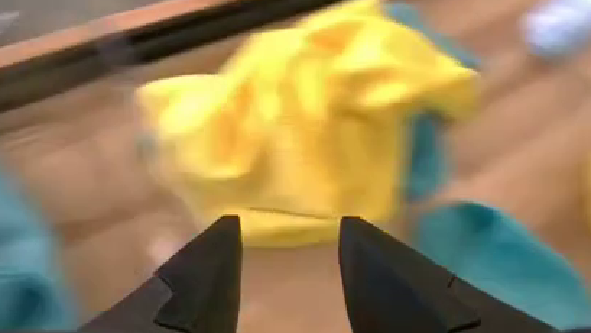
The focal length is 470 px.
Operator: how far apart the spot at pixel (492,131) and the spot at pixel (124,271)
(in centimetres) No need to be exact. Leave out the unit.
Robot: 33
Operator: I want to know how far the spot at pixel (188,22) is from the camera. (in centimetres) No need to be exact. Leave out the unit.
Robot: 33
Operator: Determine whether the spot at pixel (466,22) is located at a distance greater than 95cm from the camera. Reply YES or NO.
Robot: NO.
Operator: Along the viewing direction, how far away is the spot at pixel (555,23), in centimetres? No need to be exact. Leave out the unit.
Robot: 46
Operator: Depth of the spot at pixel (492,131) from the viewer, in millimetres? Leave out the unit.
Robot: 424
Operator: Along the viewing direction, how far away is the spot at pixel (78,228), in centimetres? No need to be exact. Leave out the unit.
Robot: 27
